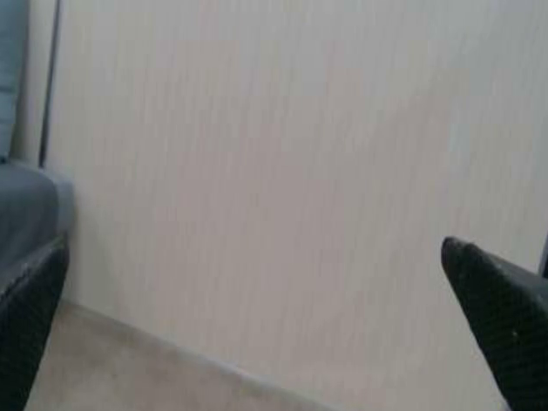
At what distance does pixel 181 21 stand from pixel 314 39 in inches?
14.30

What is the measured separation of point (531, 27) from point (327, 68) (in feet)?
1.470

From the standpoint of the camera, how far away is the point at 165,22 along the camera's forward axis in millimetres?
1170

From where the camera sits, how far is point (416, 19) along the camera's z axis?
42.52 inches

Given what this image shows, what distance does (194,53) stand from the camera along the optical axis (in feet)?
3.828

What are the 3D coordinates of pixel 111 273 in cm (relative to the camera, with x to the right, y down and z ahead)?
(-50.1, 15.8, 125.5)

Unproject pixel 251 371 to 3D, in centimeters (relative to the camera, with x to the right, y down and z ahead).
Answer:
(-6.7, 36.5, 122.4)

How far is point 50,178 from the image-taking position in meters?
1.133

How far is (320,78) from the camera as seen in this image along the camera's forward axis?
1126mm

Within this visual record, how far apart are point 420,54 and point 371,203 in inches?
11.40

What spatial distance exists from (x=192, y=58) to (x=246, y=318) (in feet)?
1.861

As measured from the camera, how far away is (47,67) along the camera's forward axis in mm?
1230

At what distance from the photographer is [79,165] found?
1245 mm

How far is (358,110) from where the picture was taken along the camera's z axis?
3.672 feet

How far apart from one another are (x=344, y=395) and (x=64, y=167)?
977mm

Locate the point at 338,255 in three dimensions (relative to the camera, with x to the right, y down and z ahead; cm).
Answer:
(16.8, 10.2, 116.0)

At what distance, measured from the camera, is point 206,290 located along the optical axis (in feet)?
4.008

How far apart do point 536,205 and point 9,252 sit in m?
1.247
